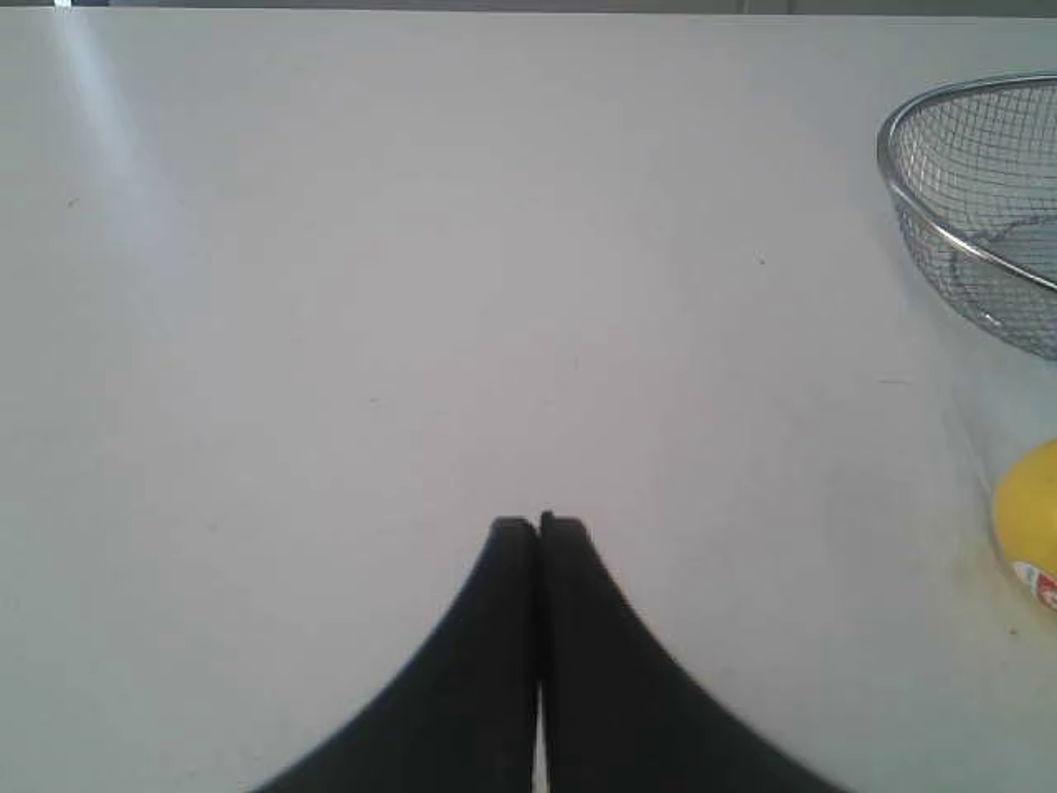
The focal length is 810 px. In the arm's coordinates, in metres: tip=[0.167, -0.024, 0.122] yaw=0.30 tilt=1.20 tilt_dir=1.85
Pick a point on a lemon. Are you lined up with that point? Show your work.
Lemon: at (1033, 517)
Where the gripper would land if lowered straight down: below the picture
Gap right in the picture: about 0.158 m
Gap up in the picture: about 0.087 m
Picture right, in the arm's axes = (cos(yaw), sin(yaw)) = (cos(0.30), sin(0.30)) = (0.955, 0.296)
Picture up, in the arm's axes = (-sin(yaw), cos(yaw)) = (-0.296, 0.955)
Move = gap right * picture right + gap up * picture up = 0.158 * (0.955, 0.296) + 0.087 * (-0.296, 0.955) = (0.125, 0.130) m
Target = tip + move = (0.167, -0.024) + (0.125, 0.130) = (0.292, 0.106) m
Length of the move = sqrt(0.125^2 + 0.130^2) = 0.180 m
Lined up (within 0.02 m)? 0.180 >= 0.02, so no
